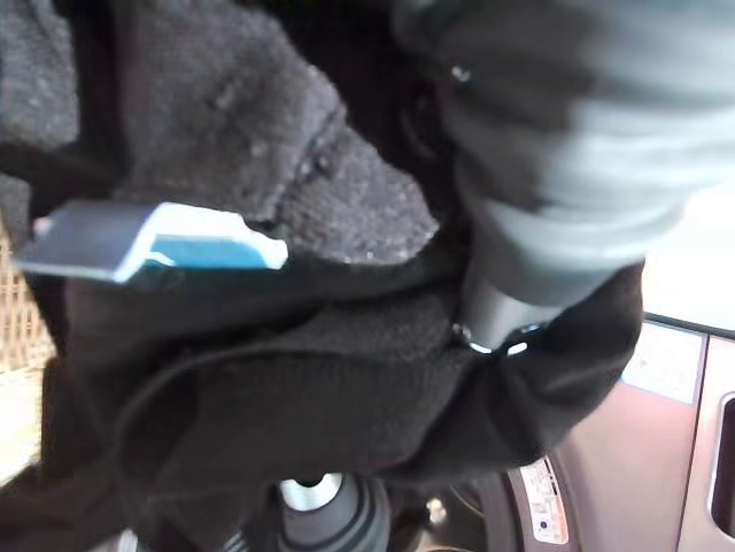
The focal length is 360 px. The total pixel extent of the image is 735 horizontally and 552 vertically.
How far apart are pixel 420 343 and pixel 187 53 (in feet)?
0.261

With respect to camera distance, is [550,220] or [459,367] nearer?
[550,220]

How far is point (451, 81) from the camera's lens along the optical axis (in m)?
0.070

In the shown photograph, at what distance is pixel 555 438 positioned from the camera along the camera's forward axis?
97 mm

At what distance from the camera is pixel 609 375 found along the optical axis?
102 mm

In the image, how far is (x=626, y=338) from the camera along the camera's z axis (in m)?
0.103

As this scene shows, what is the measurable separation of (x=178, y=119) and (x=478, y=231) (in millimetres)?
72

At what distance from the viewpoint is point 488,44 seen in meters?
0.060

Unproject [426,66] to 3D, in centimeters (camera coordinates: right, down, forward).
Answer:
(1.0, -4.6, 7.2)

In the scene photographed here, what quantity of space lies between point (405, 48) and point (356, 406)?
0.076 meters

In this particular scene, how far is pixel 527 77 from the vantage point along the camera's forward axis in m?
0.061

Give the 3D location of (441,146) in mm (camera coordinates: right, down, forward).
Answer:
(16, -35, 85)

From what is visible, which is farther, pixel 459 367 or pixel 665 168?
pixel 459 367

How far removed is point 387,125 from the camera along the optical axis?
8.8 centimetres

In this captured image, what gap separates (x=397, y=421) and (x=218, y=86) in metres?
0.084

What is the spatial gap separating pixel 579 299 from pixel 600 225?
2.6 cm

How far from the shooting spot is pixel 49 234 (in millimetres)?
65

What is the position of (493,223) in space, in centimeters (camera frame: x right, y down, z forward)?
(2.0, -1.2, 6.2)

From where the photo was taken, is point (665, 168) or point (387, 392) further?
point (387, 392)

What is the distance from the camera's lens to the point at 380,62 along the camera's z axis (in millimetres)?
95

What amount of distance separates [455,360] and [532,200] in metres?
0.040
